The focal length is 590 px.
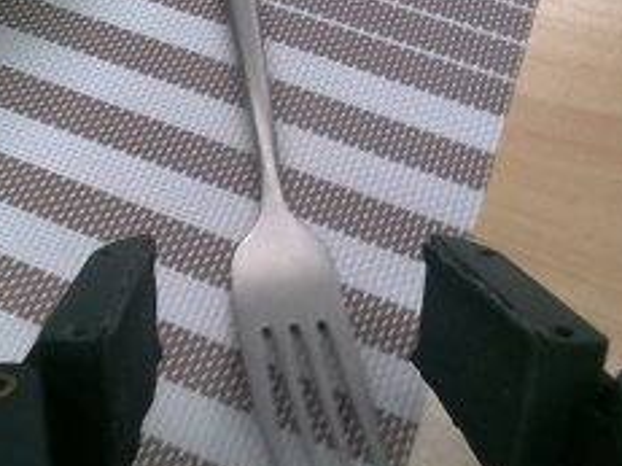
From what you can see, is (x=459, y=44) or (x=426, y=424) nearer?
(x=426, y=424)

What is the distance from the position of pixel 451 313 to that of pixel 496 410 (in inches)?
0.63

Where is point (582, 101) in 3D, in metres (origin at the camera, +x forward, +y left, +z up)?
(0.159, -0.068, 0.033)

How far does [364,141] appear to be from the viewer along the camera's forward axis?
0.146 m

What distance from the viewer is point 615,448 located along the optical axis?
0.220ft

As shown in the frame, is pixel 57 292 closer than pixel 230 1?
Yes

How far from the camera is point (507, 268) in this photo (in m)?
0.087

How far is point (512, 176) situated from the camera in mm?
148

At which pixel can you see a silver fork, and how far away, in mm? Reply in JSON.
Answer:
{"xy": [270, 243], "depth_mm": 133}

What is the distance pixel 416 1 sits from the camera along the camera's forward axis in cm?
16.6

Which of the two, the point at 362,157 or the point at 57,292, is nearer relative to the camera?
the point at 57,292

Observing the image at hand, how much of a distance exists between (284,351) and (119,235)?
0.045 m

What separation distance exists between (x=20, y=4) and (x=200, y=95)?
0.058 m

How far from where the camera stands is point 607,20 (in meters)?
0.170

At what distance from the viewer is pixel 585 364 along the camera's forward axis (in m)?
0.071

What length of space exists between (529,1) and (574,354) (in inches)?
5.09

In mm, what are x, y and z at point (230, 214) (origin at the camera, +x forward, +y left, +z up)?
(135, 19, 4)

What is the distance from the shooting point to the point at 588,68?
0.535ft
